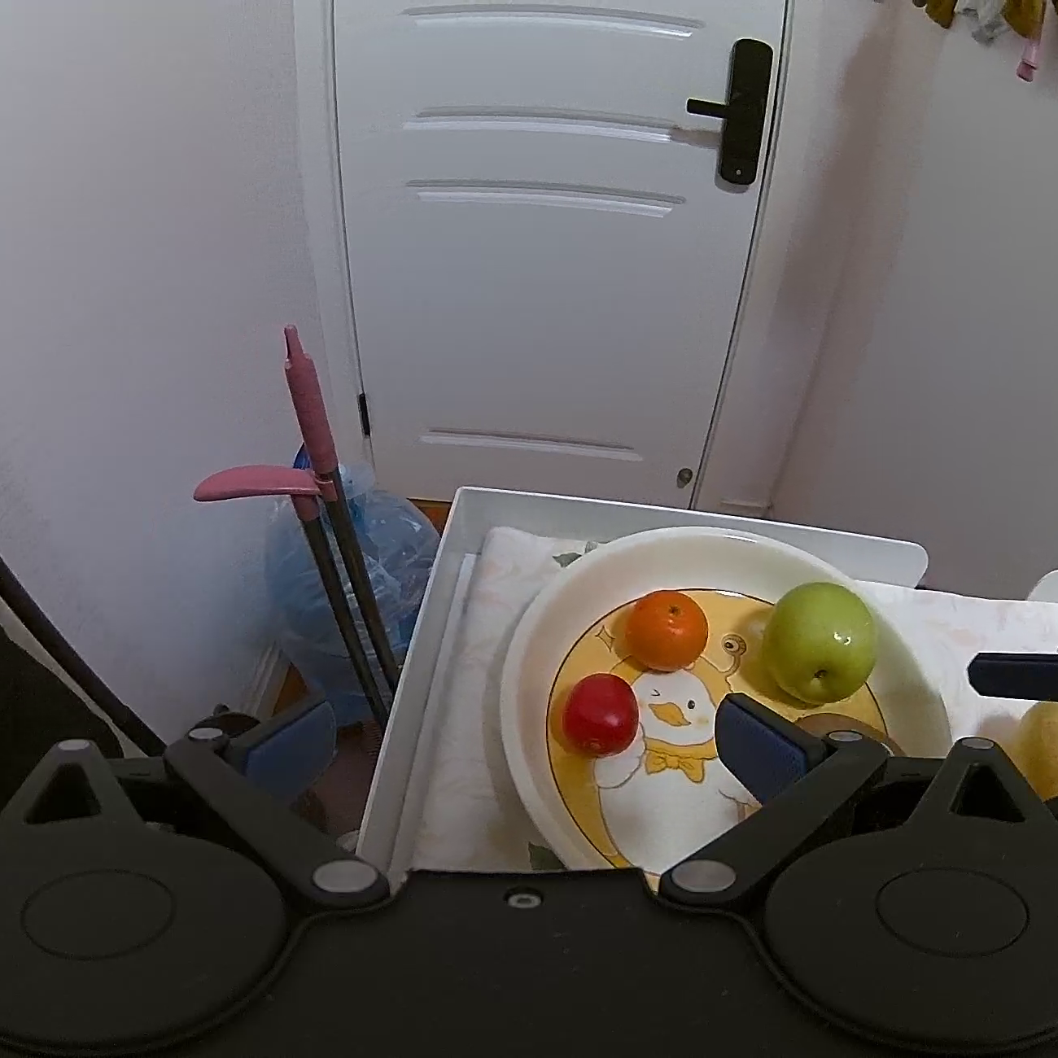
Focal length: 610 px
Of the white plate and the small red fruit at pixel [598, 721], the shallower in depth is the small red fruit.
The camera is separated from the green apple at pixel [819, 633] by twenty-three centimetres.
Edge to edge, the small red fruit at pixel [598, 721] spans three centimetres.
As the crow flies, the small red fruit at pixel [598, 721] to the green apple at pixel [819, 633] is ten centimetres.
